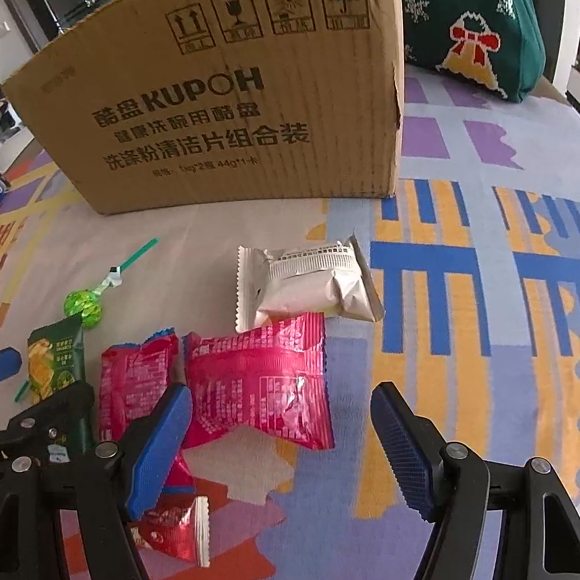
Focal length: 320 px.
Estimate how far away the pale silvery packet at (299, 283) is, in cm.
14.3
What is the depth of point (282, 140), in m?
0.149
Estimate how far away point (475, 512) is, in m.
0.048
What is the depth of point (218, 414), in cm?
11.5
